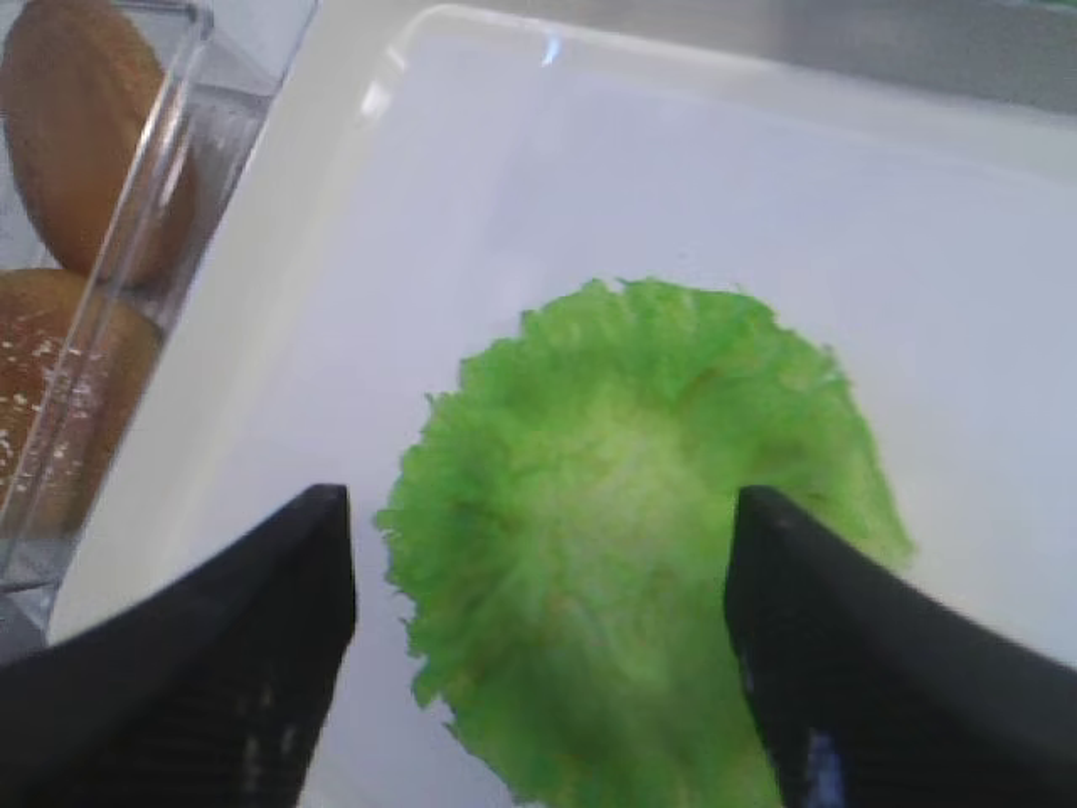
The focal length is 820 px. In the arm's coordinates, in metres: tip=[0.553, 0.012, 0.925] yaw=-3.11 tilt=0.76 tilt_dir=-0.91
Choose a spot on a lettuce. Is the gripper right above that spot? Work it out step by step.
Lettuce: pixel (556, 522)
Spot straight below the gripper: (668, 550)
Error right in the picture ≈ -0.024 m
Error up in the picture ≈ 0.006 m
Picture right, in the arm's axes = (cos(yaw), sin(yaw)) = (cos(-3.11), sin(-3.11)) = (-1.000, -0.032)
Picture up, in the arm's axes = (-sin(yaw), cos(yaw)) = (0.032, -1.000)
Move = error right · picture right + error up · picture up = -0.024 · (-1.000, -0.032) + 0.006 · (0.032, -1.000) = (0.024, -0.005) m
Goal = tip + move = (0.553, 0.012) + (0.024, -0.005) = (0.577, 0.007) m
Distance to move = √(0.024² + (-0.005)²) = 0.025 m
Lined up (within 0.02 m)? 0.025 ≥ 0.02, so no
